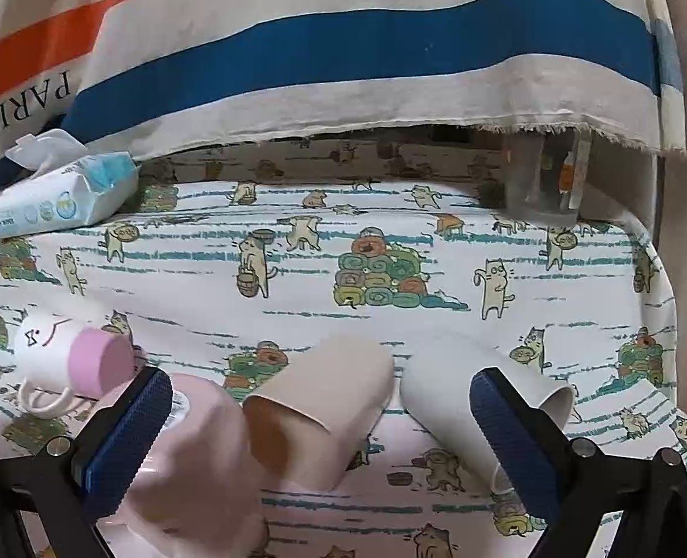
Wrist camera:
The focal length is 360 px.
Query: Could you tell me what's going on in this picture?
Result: A robot gripper with two open jaws faces several cups and a pink rounded object on a cat-patterned cloth, with a pack of wipes and a clear container farther back and a striped cloth hanging behind.
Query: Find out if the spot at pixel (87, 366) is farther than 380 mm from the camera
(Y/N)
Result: N
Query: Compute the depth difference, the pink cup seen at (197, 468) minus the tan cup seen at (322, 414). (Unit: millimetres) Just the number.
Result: -62
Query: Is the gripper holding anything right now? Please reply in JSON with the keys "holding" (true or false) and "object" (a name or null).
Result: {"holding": false, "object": null}
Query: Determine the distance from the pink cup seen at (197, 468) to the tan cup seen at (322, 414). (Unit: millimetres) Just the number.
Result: 79
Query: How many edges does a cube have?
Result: Twelve edges
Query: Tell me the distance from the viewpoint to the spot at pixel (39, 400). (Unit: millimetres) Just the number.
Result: 240
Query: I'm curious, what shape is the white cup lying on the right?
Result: Roughly cylindrical, with an open end
